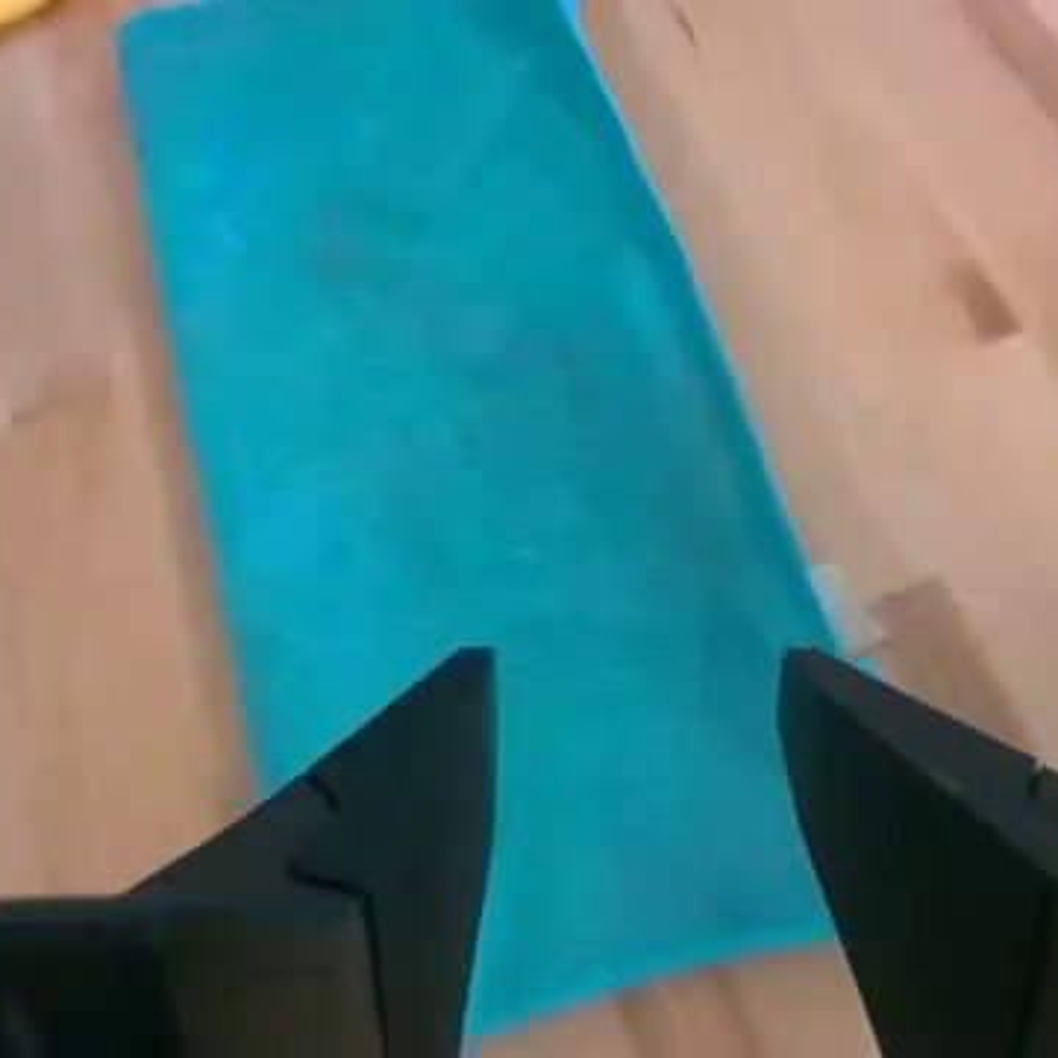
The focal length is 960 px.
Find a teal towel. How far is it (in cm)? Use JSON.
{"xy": [480, 459], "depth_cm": 24.0}
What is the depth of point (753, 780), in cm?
20.5
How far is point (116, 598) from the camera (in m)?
0.252
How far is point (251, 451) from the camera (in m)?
0.254
